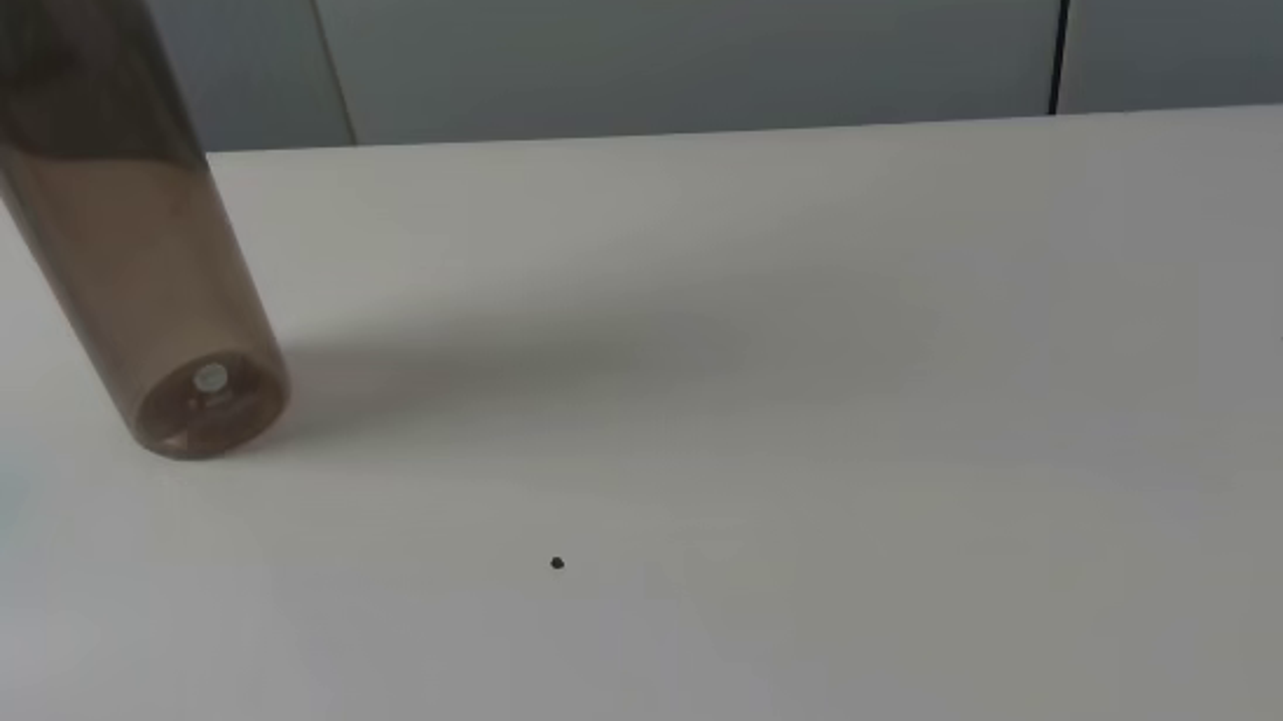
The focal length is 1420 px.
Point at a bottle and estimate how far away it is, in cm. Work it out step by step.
Pixel: (146, 244)
Endpoints: (27, 241), (208, 171)
Size in pixels = √((208 - 27)² + (241 - 171)²) = 194 px
Real size ≈ 6.1 cm
Depth = focal length × real size / size in pixels = 1420 × 6.1 / 194 = 44.6 cm
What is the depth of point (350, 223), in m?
0.64
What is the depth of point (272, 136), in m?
0.77
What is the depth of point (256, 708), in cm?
45.6
